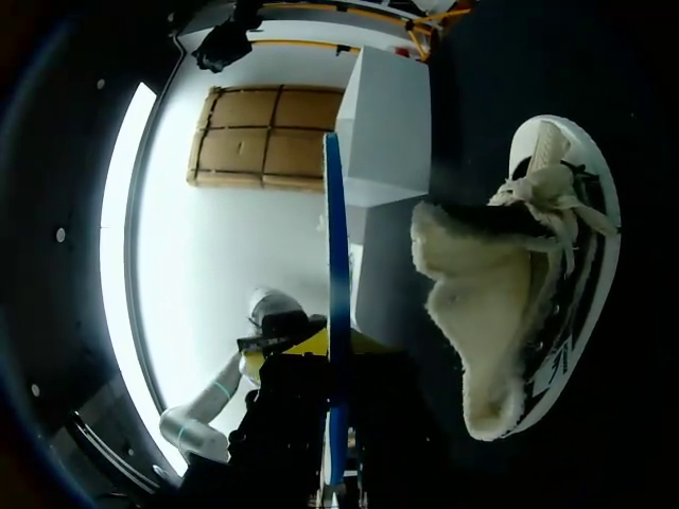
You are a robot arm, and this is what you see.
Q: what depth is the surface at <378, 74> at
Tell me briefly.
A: Around 0.31 metres.
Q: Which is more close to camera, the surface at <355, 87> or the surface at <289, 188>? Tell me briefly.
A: The surface at <355, 87> is nearer.
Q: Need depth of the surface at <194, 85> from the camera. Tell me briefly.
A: 1.24 metres from the camera.
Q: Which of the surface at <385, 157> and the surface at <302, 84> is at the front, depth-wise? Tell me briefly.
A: The surface at <385, 157> sits closer.
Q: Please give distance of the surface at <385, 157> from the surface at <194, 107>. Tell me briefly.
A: approx 1.90 metres
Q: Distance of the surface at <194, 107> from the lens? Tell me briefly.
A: Estimated at 1.28 metres.
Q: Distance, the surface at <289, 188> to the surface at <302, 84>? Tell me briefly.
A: Estimated: 0.87 metres.
